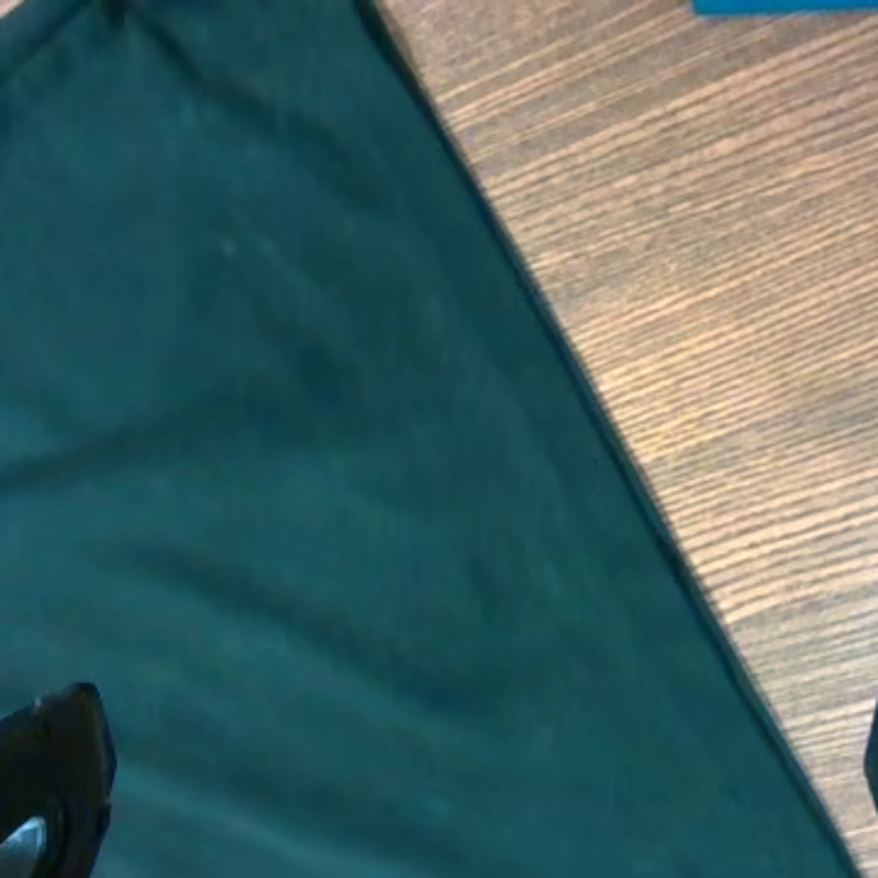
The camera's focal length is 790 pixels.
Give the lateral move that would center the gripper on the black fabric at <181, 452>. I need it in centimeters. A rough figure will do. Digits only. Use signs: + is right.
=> -10
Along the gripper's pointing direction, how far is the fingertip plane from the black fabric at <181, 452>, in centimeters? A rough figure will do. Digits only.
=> 15
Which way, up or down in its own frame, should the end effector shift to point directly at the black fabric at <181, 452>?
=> down
